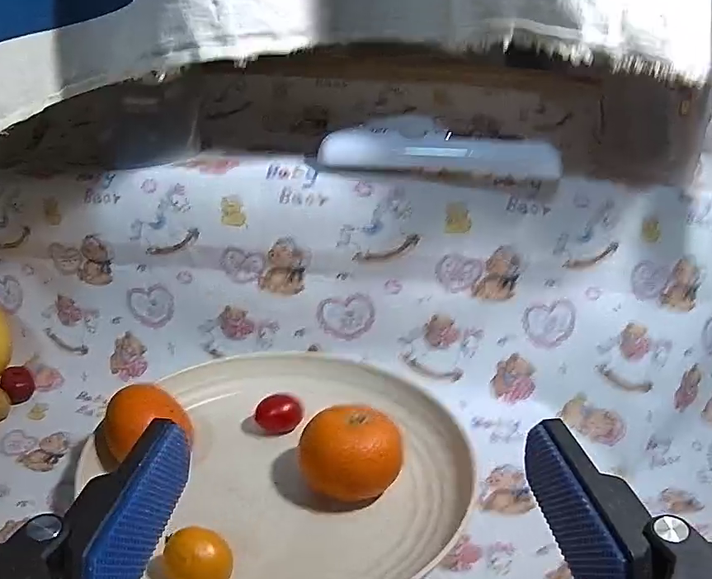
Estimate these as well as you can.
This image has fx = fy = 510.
**Quick one: depth of point (x=119, y=402) (centimeters)? No need to be exact. Return JSON.**
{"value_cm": 23}

**Is point (x=466, y=215) less than 20 cm out from the lens? Return JSON.**
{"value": false}

**Tell me how much more distant point (x=243, y=280) is than point (x=558, y=468). (Unit: centimeters) No need to be exact. Return JSON.**
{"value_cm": 22}

**I want to know how far point (x=126, y=281) is from the camera. (Unit: centimeters) No need to be exact. Return JSON.**
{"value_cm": 31}

**Give the 3D distance separating point (x=243, y=280) and point (x=659, y=240). (Unit: centimeters) No need to be exact. Return JSON.**
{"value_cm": 27}

